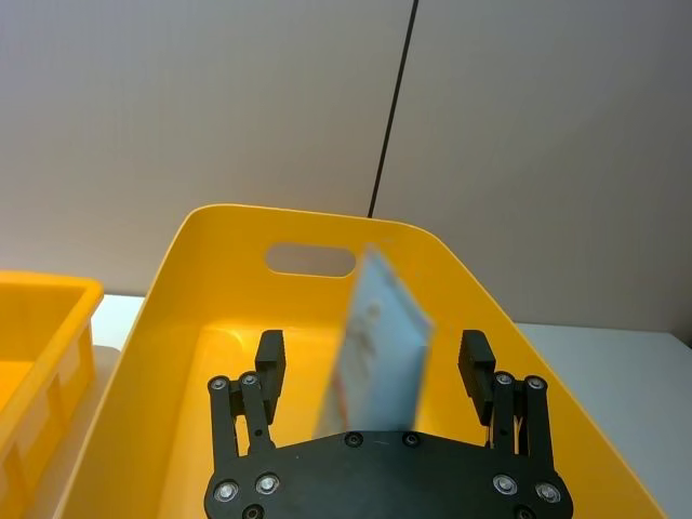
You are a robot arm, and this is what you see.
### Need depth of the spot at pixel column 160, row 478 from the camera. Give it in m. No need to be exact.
0.24 meters or so.

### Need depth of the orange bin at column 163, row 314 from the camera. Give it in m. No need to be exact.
0.24 meters or so.

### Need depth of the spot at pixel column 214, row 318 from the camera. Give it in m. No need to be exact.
0.38 meters or so.

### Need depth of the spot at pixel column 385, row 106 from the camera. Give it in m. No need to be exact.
0.36 meters or so.

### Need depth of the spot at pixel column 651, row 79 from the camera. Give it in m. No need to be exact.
0.38 meters or so.

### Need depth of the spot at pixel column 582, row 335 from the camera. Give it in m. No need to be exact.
0.50 meters or so.

